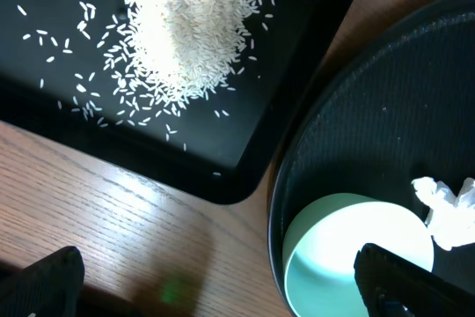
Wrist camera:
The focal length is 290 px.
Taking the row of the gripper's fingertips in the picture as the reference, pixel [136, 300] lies below it.
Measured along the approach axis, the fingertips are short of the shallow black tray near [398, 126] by 15.7 centimetres.
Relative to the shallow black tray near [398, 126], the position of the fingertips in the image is lower.
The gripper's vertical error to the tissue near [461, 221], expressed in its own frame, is 8.9 centimetres down.
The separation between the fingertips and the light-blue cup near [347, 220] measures 19.1 centimetres.
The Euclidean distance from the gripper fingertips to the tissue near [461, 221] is 26.8 centimetres.
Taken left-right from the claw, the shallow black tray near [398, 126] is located 15.2 centimetres to the right.
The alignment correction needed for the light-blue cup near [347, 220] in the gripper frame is 11.2 centimetres to the right and 8.5 centimetres down.
